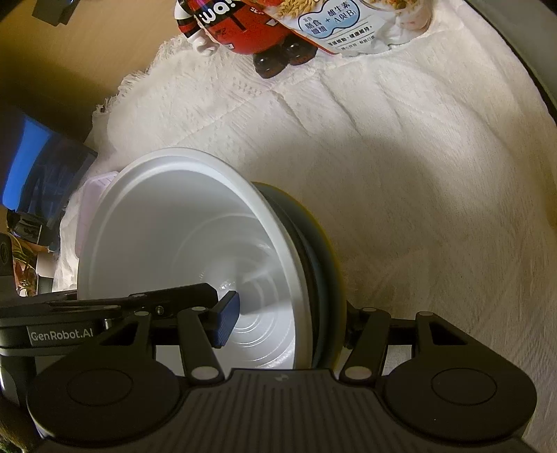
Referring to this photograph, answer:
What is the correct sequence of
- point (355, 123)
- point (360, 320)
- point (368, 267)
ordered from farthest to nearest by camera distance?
point (355, 123)
point (368, 267)
point (360, 320)

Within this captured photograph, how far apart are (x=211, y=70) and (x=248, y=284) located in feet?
1.098

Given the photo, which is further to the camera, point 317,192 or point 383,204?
point 317,192

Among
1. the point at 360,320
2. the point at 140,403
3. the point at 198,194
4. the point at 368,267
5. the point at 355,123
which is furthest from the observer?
the point at 355,123

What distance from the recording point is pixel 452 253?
0.139m

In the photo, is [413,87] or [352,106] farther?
[352,106]

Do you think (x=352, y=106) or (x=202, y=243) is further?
(x=352, y=106)

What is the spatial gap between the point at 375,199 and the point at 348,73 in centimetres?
13.8

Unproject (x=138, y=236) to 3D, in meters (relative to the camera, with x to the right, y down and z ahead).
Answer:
(-0.082, 0.000, 0.132)

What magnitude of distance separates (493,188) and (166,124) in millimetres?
437

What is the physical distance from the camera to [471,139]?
139mm

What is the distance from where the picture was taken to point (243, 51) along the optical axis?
0.239 metres

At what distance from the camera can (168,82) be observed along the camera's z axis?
339 mm

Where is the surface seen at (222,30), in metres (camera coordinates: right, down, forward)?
(-0.062, -0.213, 0.203)

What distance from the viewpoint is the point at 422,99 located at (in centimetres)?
16.7

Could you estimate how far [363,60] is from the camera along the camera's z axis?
0.680ft

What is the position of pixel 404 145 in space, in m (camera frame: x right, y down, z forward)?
(0.091, -0.068, 0.172)

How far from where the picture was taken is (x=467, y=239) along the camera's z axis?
0.443 ft

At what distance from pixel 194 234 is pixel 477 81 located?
0.794 ft

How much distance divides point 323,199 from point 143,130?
1.235ft

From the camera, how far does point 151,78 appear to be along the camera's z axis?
34.9 centimetres

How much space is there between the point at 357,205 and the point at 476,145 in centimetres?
10.2

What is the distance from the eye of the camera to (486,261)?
0.407ft
